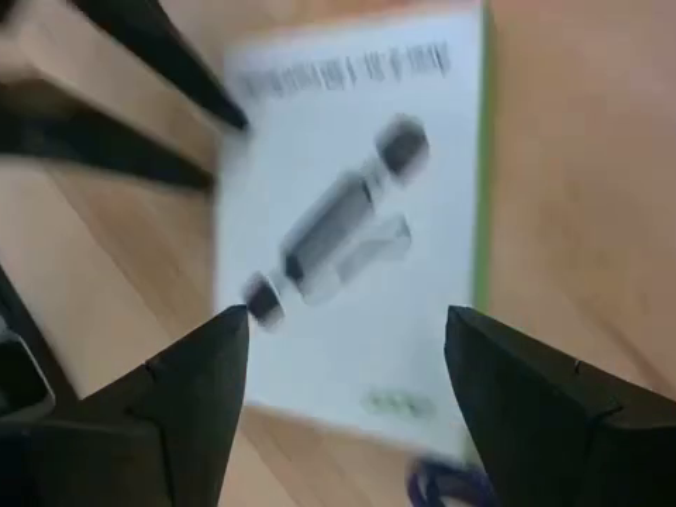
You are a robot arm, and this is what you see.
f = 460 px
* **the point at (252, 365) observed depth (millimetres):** 155
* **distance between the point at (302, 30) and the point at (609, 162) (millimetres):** 99
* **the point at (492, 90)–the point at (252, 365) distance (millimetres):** 112
